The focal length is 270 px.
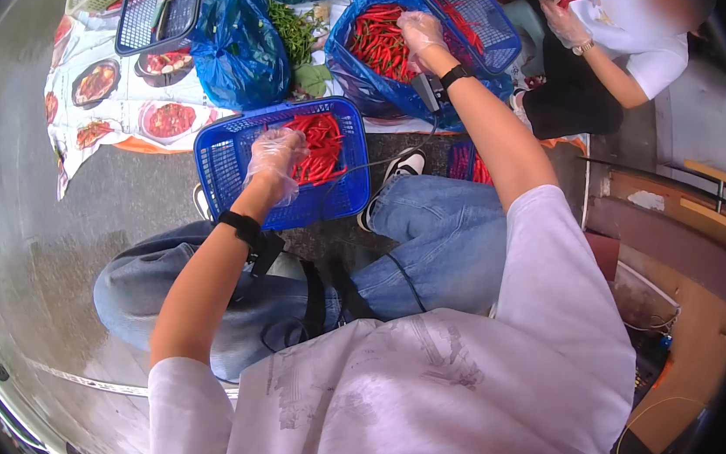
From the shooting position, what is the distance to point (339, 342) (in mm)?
303

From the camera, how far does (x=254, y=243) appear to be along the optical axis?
34.3 centimetres

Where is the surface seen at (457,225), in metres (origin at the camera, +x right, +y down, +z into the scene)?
(0.147, -0.002, 0.399)

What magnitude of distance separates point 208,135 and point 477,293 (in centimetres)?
56.8

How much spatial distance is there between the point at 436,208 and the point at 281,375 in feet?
1.239

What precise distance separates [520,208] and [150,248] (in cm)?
52.0

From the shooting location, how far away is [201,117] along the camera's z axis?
0.576 meters

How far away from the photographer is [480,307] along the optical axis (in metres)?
0.383

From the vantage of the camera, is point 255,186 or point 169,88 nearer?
point 255,186

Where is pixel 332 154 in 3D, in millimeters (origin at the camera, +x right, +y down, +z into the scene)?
(-70, -169, 604)

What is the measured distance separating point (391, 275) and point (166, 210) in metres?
0.646

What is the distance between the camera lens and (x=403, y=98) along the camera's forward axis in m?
0.589

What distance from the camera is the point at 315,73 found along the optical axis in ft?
2.040

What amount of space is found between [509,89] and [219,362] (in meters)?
1.047

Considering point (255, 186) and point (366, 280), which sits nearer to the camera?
point (255, 186)

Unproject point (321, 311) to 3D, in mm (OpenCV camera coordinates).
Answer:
(-70, 145, 439)

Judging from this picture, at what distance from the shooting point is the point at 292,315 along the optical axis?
0.408m

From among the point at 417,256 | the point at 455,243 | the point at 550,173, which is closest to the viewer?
the point at 550,173

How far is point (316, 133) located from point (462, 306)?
455 millimetres

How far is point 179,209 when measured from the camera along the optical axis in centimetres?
63.3

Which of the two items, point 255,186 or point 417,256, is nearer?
point 255,186

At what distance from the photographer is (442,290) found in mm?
408

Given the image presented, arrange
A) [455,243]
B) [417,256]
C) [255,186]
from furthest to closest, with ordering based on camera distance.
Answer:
1. [417,256]
2. [455,243]
3. [255,186]
